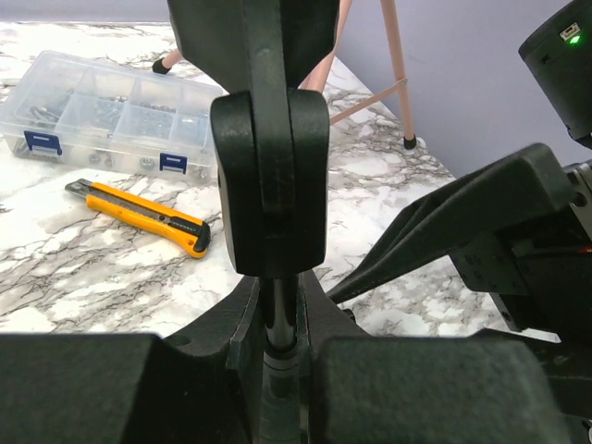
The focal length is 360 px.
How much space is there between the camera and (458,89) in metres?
0.562

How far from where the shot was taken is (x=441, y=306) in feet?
1.314

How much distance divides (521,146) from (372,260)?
0.440 metres

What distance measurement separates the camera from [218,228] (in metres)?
0.377

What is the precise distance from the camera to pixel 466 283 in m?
0.205

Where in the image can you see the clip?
[268,175]

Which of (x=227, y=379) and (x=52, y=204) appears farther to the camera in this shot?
(x=52, y=204)

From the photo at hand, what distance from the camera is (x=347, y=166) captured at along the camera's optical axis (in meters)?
0.503

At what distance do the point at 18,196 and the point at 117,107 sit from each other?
13.1 cm

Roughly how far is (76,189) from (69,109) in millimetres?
86

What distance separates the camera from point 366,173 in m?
0.506

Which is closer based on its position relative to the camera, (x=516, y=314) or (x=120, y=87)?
(x=516, y=314)

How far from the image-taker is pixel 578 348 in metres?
0.143

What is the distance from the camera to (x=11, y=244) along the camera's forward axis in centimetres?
30.5

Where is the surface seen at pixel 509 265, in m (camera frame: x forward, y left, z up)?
(0.164, -0.096, -0.018)

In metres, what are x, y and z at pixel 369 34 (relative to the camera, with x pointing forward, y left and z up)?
(0.666, -0.130, 0.355)

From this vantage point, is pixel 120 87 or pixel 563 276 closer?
pixel 563 276

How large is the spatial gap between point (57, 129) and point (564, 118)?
397 mm
